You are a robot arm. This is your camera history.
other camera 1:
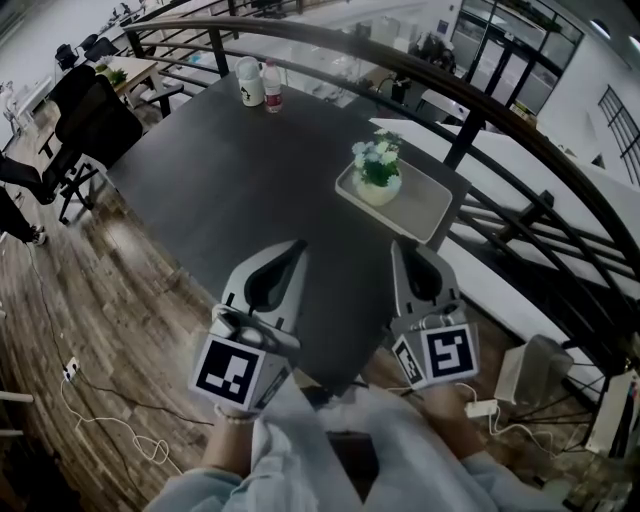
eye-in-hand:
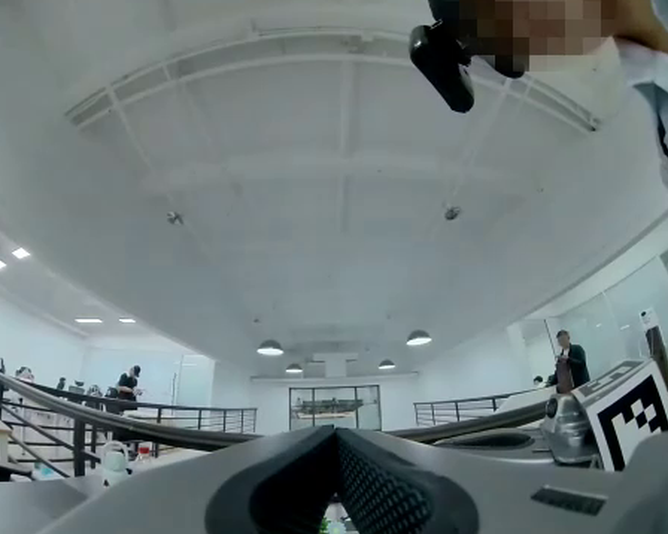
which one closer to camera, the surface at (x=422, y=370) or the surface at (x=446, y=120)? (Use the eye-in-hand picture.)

The surface at (x=446, y=120), by the look of it.

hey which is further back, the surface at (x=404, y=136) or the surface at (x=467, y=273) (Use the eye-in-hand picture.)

The surface at (x=467, y=273) is deeper.

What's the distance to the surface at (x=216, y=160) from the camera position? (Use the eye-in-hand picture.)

Looks like 2.48 meters.

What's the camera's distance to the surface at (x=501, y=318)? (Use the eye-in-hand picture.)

3.49 meters, roughly.

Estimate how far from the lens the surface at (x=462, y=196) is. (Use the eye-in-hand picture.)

It's 2.93 meters away.

